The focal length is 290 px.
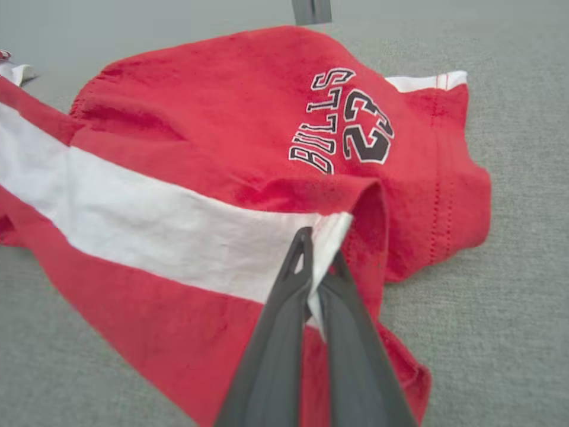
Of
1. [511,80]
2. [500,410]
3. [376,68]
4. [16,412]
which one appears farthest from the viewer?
[376,68]

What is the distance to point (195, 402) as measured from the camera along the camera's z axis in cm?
11.2

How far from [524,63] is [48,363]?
33.7 centimetres

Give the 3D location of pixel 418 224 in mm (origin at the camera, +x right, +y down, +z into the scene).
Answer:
(50, 4, 105)

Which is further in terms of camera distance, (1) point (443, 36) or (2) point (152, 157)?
(1) point (443, 36)

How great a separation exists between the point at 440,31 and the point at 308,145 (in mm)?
201

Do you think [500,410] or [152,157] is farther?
[152,157]

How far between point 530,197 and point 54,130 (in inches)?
9.63

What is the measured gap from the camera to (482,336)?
0.102 m

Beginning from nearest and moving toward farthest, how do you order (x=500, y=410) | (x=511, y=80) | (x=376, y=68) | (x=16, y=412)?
(x=500, y=410) → (x=16, y=412) → (x=511, y=80) → (x=376, y=68)

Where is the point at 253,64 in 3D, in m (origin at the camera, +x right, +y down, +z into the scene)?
(-0.020, -0.098, 0.192)

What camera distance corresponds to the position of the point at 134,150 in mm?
148

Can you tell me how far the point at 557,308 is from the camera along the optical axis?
0.100m

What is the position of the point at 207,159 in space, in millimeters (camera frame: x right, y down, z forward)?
(-35, -25, 138)

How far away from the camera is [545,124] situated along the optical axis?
0.492 ft

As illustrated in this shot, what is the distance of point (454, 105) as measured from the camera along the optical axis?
15.9 cm

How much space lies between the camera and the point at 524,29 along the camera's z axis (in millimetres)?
219

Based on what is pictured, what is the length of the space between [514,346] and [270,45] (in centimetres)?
19.8

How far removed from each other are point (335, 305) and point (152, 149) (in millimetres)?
120

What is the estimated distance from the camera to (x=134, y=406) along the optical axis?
12.4cm

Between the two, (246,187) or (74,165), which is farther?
(74,165)

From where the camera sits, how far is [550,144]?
0.141 metres

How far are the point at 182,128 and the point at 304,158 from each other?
0.074 meters
